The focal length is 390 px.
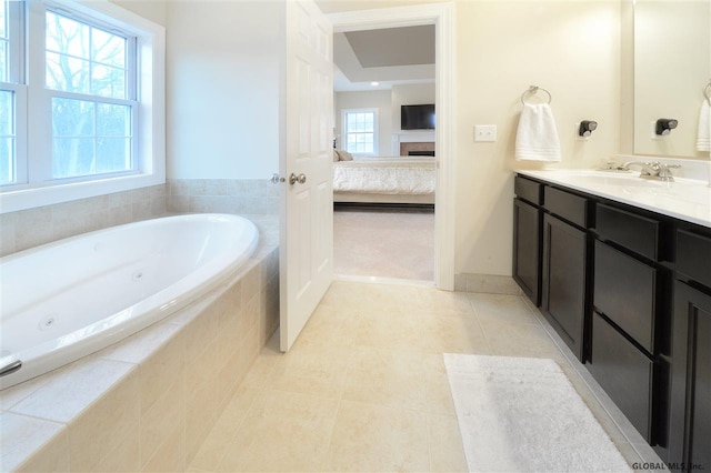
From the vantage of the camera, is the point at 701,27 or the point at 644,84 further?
the point at 644,84

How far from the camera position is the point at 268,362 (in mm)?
1818

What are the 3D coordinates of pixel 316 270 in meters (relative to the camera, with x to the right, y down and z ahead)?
(-0.24, 0.21, 2.40)

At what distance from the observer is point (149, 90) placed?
2873 mm

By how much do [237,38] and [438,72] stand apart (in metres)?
1.52

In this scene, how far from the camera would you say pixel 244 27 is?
2.89 m

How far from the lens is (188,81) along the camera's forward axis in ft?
9.76

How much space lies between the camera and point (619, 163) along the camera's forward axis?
2.38 m

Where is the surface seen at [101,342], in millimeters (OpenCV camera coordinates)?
(-651, 272, 997)

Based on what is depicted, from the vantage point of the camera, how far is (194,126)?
3.00m

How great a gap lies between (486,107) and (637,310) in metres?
1.78

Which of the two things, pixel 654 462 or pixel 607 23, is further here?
pixel 607 23

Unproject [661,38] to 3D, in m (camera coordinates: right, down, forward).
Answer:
(1.63, -1.06, 2.07)

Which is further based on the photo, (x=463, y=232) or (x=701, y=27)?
(x=463, y=232)

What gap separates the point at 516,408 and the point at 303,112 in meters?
1.67

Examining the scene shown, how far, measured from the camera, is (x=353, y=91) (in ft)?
33.7

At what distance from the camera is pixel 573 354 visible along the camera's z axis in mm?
1814

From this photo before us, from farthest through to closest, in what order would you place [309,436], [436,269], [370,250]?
[370,250]
[436,269]
[309,436]

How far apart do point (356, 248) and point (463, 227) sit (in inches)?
57.4

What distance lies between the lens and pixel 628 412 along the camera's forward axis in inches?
49.3

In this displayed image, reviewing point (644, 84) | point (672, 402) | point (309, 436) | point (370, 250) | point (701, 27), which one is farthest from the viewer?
point (370, 250)

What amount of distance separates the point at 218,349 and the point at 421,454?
0.80 m

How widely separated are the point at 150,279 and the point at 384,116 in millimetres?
8856
